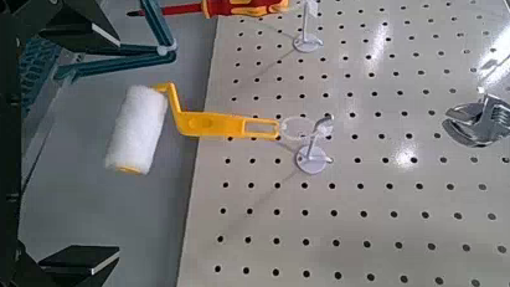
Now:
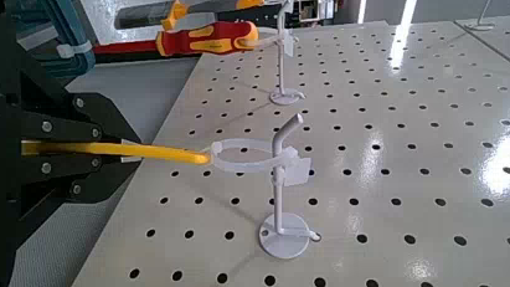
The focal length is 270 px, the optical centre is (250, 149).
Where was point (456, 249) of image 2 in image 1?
[410, 165]
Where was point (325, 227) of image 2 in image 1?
[336, 154]
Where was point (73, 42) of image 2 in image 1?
[167, 43]
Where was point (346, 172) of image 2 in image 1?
[352, 114]
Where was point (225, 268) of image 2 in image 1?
[278, 180]
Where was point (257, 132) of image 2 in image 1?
[287, 80]
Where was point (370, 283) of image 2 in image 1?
[359, 185]
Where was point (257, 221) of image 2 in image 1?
[294, 151]
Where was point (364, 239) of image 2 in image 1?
[358, 160]
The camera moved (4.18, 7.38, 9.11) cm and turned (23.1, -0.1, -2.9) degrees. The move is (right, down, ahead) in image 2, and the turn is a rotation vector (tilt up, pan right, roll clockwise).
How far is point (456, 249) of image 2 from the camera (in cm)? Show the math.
Same point in image 1: (410, 165)
Lens distortion: small
Without the rotation = (410, 165) rotated by (-23.1, 0.1, 2.9) degrees = (426, 293)
Shift in y = 293 − 249 = 44 px
Pixels from centre = 293 − 149 = 144 px
Depth = (focal length × move down − pixels from centre × move ahead) / shift = (270 × 7.38 − 144 × 9.11) / 44 = (1992.6 − 1311.84) / 44 = 680.76 / 44 = 15.5 cm
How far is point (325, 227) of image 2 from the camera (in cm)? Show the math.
Same point in image 1: (336, 154)
Lens distortion: small
Without the rotation = (336, 154) rotated by (-23.1, 0.1, 2.9) degrees = (342, 275)
Shift in y = 275 − 227 = 48 px
Pixels from centre = 275 − 149 = 126 px
Depth = (focal length × move down − pixels from centre × move ahead) / shift = (270 × 7.38 − 126 × 9.11) / 48 = (1992.6 − 1147.86) / 48 = 844.74 / 48 = 17.6 cm
